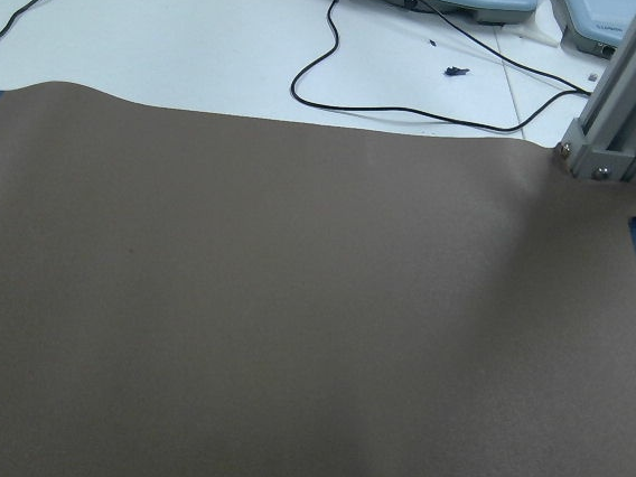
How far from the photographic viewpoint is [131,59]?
553mm

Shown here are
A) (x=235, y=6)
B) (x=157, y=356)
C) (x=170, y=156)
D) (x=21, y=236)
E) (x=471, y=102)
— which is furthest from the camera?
(x=235, y=6)

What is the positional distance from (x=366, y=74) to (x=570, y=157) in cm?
30.1

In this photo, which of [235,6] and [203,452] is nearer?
[203,452]

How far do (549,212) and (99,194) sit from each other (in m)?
0.26

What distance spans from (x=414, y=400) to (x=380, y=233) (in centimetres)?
9.5

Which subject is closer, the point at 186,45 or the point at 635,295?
the point at 635,295

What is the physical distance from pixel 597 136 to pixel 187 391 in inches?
10.30

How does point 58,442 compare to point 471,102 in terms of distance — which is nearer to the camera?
point 58,442

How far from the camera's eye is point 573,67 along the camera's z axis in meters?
0.61

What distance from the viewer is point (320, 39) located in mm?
609

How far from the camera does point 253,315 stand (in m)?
0.25

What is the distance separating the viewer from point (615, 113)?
28.6 centimetres

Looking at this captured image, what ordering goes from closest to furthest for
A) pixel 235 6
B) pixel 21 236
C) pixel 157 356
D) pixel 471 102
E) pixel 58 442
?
1. pixel 58 442
2. pixel 157 356
3. pixel 21 236
4. pixel 471 102
5. pixel 235 6

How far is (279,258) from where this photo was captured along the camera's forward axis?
0.886 feet

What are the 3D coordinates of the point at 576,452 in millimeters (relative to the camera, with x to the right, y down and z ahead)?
(108, 90, 215)

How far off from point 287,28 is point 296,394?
1.664ft

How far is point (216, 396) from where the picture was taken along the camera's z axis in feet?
0.73

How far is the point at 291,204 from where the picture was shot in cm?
29.5

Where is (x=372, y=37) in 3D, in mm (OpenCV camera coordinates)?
(65, -240, 622)

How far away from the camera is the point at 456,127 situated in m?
0.52

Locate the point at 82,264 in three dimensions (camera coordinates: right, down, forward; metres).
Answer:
(-0.116, 0.013, 0.260)

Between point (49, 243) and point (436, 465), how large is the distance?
0.694ft
